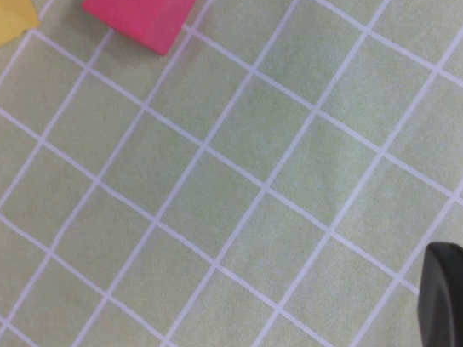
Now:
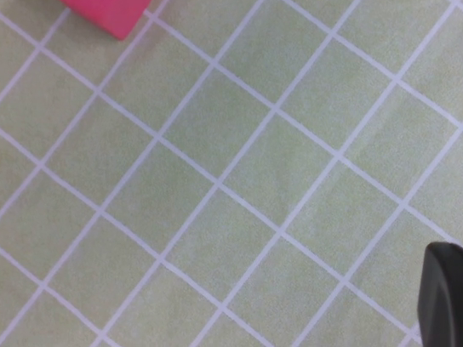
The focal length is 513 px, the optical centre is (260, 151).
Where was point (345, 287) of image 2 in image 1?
[399, 283]
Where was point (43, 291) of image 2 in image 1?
[108, 301]
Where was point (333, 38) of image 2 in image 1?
[368, 35]
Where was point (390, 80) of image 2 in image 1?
[430, 71]
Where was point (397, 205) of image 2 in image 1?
[447, 198]
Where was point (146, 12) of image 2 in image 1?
[185, 26]
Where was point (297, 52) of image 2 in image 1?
[334, 52]
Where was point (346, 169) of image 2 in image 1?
[392, 165]
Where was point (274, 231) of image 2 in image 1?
[324, 231]
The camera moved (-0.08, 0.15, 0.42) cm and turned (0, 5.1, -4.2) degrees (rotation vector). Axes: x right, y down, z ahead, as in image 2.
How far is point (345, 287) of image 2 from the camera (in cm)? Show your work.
Match in image 1: (399, 283)
Lens distortion: small
Without the rotation = (399, 283) rotated by (0, -5.1, 4.2) degrees = (341, 288)
Parallax in x = 341 - 345 = -4 px, too small to triangulate
Depth ≈ 25.0 cm
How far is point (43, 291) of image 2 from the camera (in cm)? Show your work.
Match in image 1: (108, 301)
Lens distortion: small
Without the rotation = (108, 301) rotated by (0, -5.1, 4.2) degrees = (46, 292)
Parallax in x = 46 - 43 = 3 px, too small to triangulate
Depth ≈ 26.3 cm
